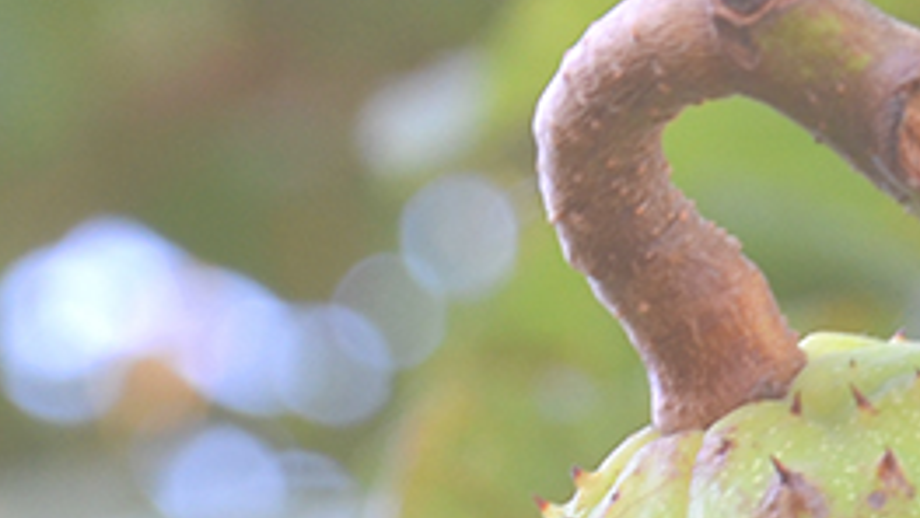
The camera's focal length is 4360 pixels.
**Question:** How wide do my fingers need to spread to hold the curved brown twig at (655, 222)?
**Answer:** ~7 mm

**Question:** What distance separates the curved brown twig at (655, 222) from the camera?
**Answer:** ~232 mm

